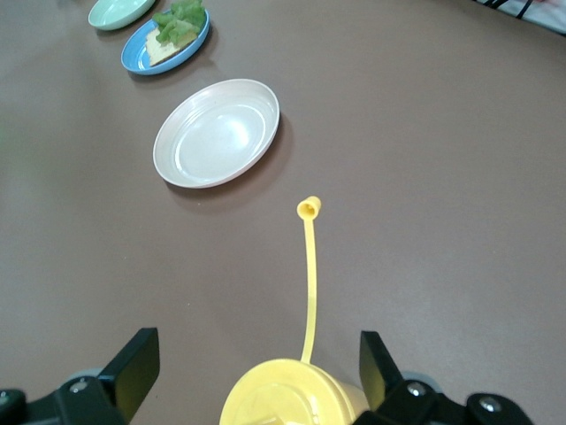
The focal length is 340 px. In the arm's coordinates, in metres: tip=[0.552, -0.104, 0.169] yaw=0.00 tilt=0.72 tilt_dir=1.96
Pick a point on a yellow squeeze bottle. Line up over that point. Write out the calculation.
Yellow squeeze bottle: pixel (286, 391)
Spot straight below the gripper: (332, 374)
Error right in the picture ~ 0.011 m, ignoring height (the point only appears left of the landing spot because of the viewpoint)
Error up in the picture ~ -0.023 m
Picture right, in the arm's axes = (cos(yaw), sin(yaw)) = (cos(0.00), sin(0.00)) = (1.000, 0.000)
Picture up, in the arm's axes = (-sin(yaw), cos(yaw)) = (0.000, 1.000)
Move = error right * picture right + error up * picture up = 0.011 * (1.000, 0.000) + (-0.023) * (0.000, 1.000) = (0.011, -0.023) m
New position = tip + move = (0.552, -0.104) + (0.011, -0.023) = (0.563, -0.127) m
Length of the move = sqrt(0.011**2 + (-0.023)**2) = 0.025 m
Lined up to begin with (within 0.02 m)? 0.025 >= 0.02, so no
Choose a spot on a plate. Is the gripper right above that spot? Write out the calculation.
Plate: pixel (221, 130)
Spot straight below the gripper: (332, 374)
Error right in the picture ~ -0.138 m
Error up in the picture ~ 0.336 m
Picture right, in the arm's axes = (cos(yaw), sin(yaw)) = (cos(0.00), sin(0.00)) = (1.000, 0.000)
Picture up, in the arm's axes = (-sin(yaw), cos(yaw)) = (0.000, 1.000)
Move = error right * picture right + error up * picture up = -0.138 * (1.000, 0.000) + 0.336 * (0.000, 1.000) = (-0.138, 0.336) m
New position = tip + move = (0.552, -0.104) + (-0.138, 0.336) = (0.414, 0.232) m
Length of the move = sqrt((-0.138)**2 + 0.336**2) = 0.363 m
Lined up (within 0.02 m)? 0.363 >= 0.02, so no
